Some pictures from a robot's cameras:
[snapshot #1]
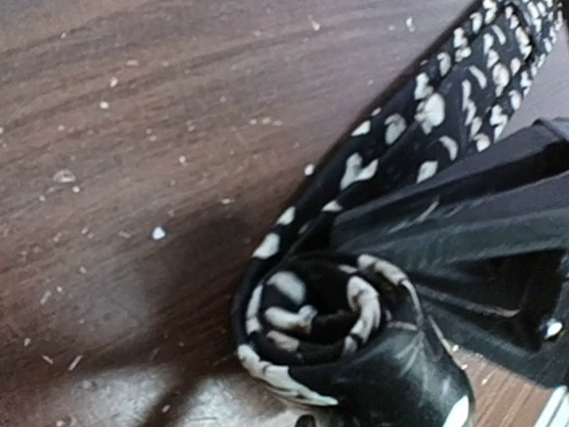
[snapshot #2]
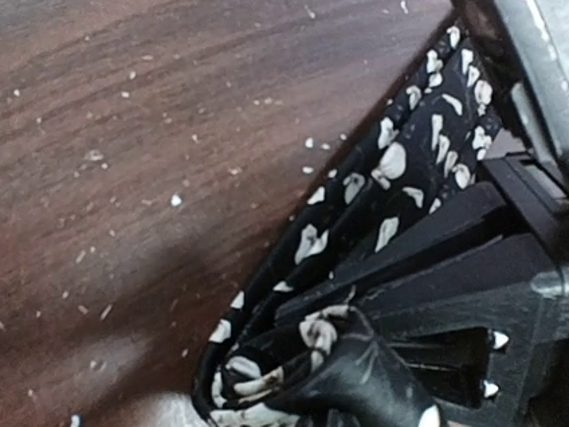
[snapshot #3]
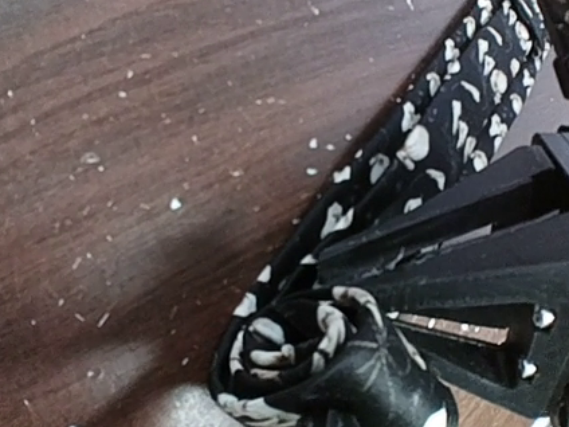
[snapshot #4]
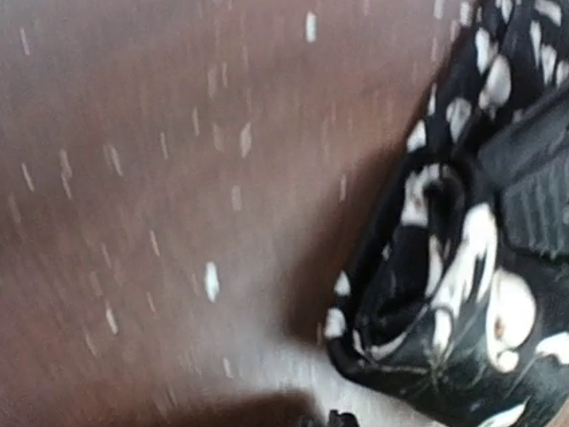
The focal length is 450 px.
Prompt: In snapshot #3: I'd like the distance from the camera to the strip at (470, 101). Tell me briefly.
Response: Approximately 203 millimeters.

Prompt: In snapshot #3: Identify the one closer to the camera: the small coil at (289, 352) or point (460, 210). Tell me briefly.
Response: The small coil at (289, 352) is nearer the lens.

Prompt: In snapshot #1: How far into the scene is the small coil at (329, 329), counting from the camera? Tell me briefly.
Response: Around 94 millimeters.

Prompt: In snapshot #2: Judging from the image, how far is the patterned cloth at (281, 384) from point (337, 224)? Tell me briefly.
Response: approx 74 millimeters

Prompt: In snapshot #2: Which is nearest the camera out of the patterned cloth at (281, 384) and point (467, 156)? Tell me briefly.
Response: I'd say the patterned cloth at (281, 384).

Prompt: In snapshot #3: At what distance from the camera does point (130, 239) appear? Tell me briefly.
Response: That's 121 millimeters.

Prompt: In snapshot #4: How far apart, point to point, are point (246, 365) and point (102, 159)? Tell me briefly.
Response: It comes to 55 millimeters.

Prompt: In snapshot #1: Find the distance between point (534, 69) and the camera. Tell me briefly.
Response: Point (534, 69) sits about 268 millimeters away.

